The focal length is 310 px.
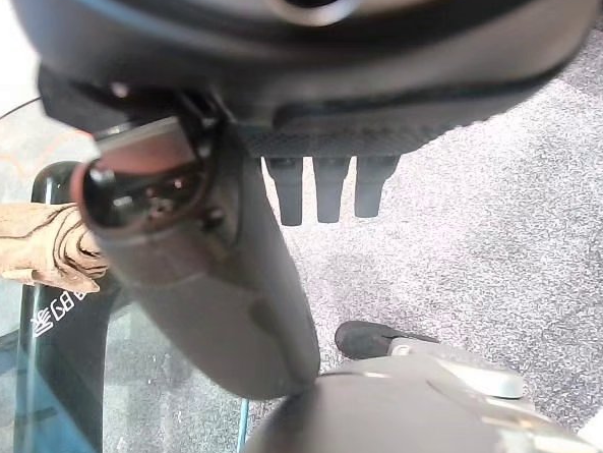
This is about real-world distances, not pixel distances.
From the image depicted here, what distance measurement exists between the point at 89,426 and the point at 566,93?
94.8cm

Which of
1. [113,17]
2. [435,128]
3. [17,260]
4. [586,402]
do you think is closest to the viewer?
[113,17]

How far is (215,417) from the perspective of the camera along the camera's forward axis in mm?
591

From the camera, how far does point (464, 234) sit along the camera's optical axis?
0.584 meters

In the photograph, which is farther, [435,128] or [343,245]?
[343,245]

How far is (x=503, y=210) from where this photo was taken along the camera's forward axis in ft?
1.896

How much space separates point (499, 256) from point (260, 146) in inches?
24.47

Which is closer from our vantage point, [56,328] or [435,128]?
[435,128]

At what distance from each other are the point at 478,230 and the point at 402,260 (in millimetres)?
149

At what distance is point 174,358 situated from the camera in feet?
2.074

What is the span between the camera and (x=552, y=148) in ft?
1.918

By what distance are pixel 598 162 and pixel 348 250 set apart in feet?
1.576

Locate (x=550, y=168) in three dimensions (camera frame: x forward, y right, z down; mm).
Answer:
(577, 463, -107)

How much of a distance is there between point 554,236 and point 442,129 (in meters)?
0.646

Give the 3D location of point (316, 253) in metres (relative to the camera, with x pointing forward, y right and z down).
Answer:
(0.650, 0.031, 0.059)

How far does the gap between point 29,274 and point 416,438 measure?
1.221 feet

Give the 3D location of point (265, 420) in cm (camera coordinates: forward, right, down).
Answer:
(12.2, -1.5, 7.9)

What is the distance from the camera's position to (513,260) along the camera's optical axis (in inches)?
21.95

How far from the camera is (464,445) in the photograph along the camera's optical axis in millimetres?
115

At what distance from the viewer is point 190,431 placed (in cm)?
59.3

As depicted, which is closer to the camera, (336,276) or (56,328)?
(56,328)

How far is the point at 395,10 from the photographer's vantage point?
0.044 metres

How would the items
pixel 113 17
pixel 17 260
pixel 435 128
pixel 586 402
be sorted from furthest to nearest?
pixel 586 402
pixel 17 260
pixel 435 128
pixel 113 17
